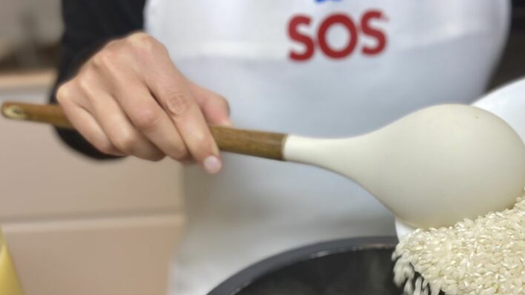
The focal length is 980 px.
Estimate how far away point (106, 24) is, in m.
0.786
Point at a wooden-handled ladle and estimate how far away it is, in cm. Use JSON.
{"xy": [391, 158], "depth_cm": 56.5}
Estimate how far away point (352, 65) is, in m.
0.742
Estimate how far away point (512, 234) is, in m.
0.533
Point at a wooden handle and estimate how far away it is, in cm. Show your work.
Pixel: (220, 135)
Edge pixels: (0, 108), (282, 147)
Apparent span = √((282 − 0)² + (147 − 108)²) = 285 px
Real span ≈ 16.9 cm
Depth = focal length × real span ÷ apparent span = 980 × 16.9 ÷ 285 = 58.1 cm
